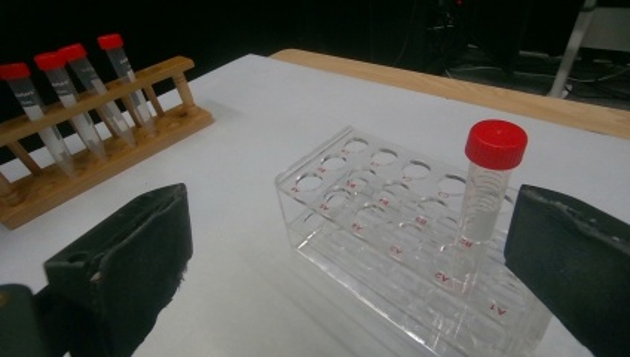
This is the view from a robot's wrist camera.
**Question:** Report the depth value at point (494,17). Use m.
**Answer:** 1.597

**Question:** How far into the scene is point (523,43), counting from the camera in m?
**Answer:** 1.851

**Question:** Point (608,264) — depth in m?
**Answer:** 0.062

